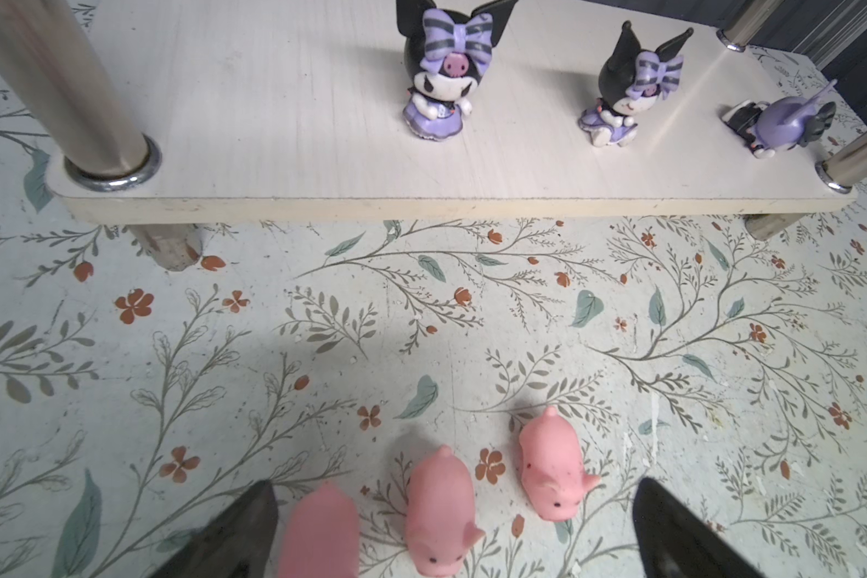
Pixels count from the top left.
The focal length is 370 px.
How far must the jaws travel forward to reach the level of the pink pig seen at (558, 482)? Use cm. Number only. 5.8
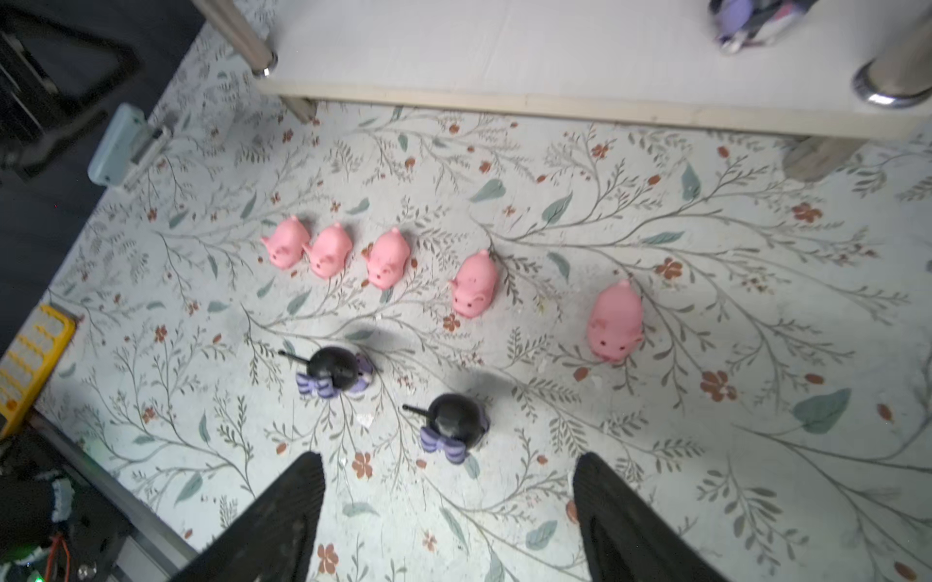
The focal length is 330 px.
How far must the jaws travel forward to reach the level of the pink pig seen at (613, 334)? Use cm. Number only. 10.9
